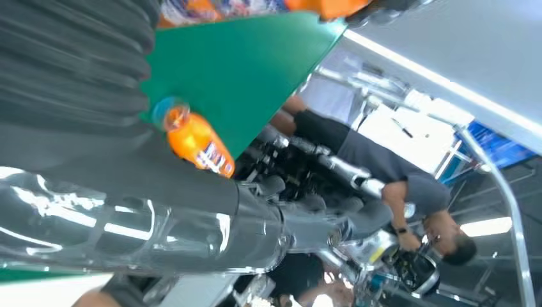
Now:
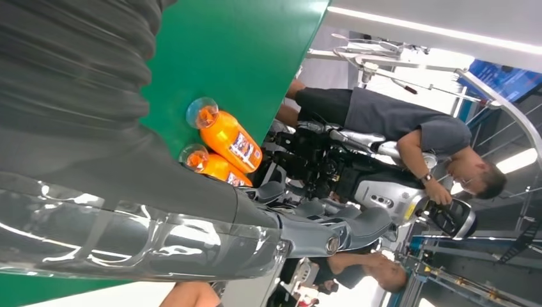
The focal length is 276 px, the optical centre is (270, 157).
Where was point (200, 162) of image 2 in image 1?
hidden
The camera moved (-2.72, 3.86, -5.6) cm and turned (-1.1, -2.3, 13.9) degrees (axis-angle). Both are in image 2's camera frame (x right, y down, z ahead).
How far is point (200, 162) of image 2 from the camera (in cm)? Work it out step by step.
Match in image 1: hidden, so can't triangulate
Estimated depth: about 50.1 cm
